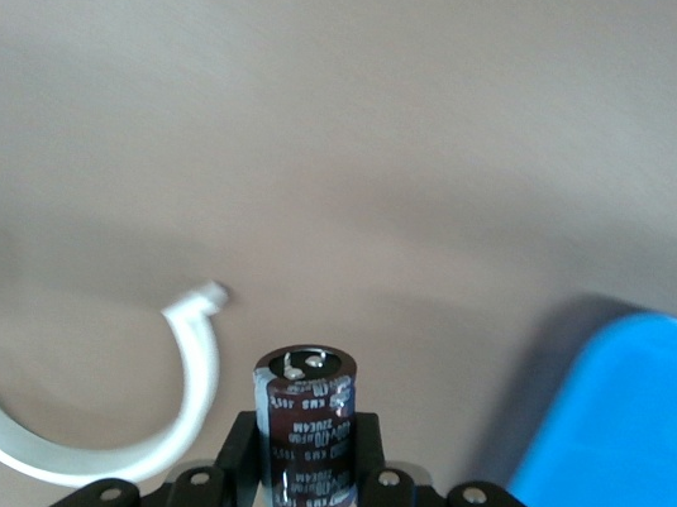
What depth would a depth sensor at the camera report for the white clip seen at 198,378? No need to be exact. 28 centimeters
How far off is the surface at 627,347 from whoever took this picture? No need to be exact. 30 centimeters
Is the camera more than 22 centimeters away from the capacitor seen at 306,434? no
how far away is the surface at 308,472 from the camera in this shot
No need to be exact. 14 centimeters
Would you say the surface at 247,139 sits under 10 centimeters away from the camera? no
